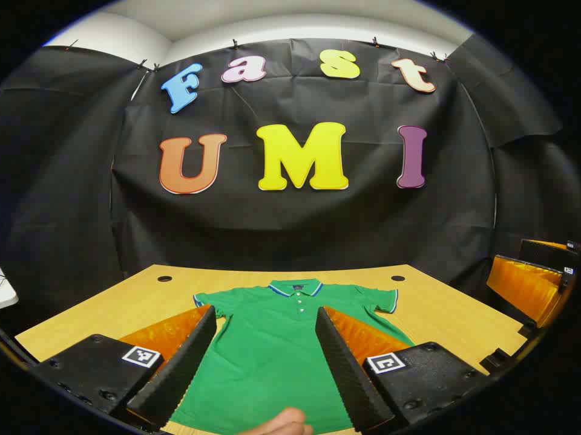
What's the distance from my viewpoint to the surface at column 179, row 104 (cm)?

66.5 cm

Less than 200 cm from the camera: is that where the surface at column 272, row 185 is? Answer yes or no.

Yes

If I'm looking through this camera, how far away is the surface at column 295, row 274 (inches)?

26.4 in

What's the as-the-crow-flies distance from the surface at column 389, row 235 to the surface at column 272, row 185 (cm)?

52.6 cm

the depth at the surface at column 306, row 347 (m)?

0.290 m

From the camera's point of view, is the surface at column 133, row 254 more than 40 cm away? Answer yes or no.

Yes

